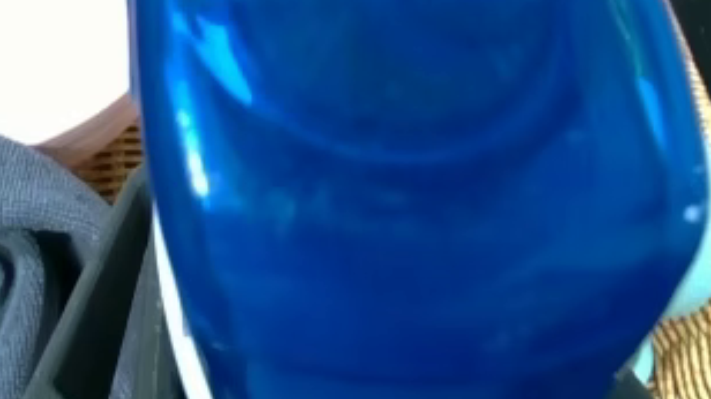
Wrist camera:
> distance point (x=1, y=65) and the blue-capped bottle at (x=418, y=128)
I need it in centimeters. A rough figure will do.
Roughly 26 centimeters.
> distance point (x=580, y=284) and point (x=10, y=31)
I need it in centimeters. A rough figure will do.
Roughly 27 centimeters.
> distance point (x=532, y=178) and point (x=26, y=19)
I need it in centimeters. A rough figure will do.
Roughly 27 centimeters.
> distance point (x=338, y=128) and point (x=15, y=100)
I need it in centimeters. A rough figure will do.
Roughly 25 centimeters.
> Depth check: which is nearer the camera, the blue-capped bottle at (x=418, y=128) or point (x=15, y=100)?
The blue-capped bottle at (x=418, y=128).
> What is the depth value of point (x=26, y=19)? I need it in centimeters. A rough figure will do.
Roughly 27 centimeters.
